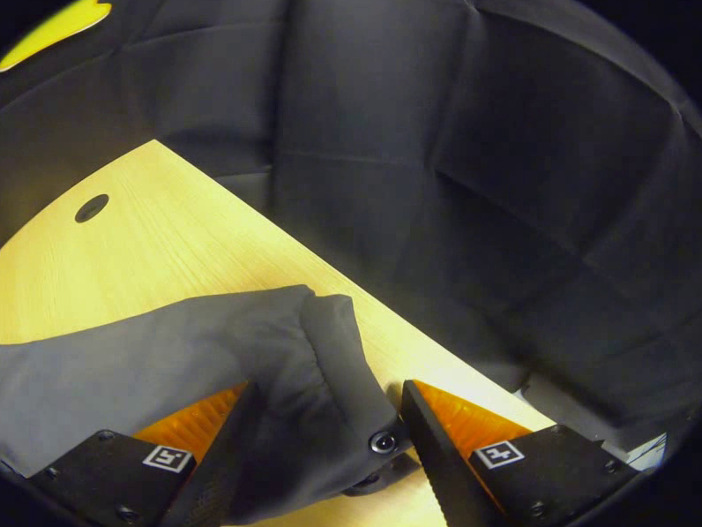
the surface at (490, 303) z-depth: 532 millimeters
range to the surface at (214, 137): 487 millimeters
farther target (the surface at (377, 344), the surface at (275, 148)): the surface at (275, 148)
